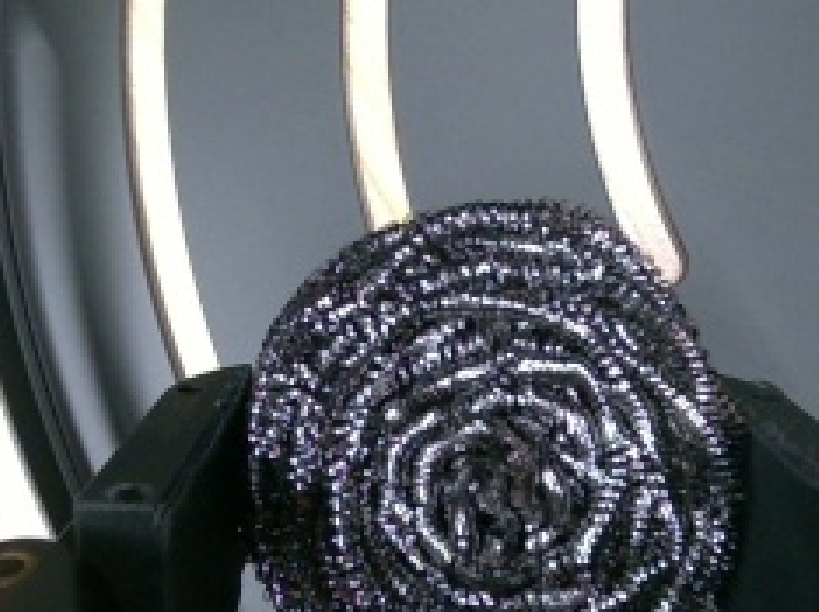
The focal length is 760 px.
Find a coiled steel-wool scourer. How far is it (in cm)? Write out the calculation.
Location: (498, 424)
Edge pixels: (253, 461), (736, 461)
Span in pixels = 736 − 253 = 483 px
Actual span ≈ 4.8 cm
Distance = focal length × actual span / span in pixels = 760 × 4.8 / 483 = 7.6 cm
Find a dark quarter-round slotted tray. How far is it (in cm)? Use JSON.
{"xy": [225, 99], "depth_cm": 13.6}
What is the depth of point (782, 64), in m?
0.125
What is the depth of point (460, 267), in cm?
7.4
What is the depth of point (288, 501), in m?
0.075
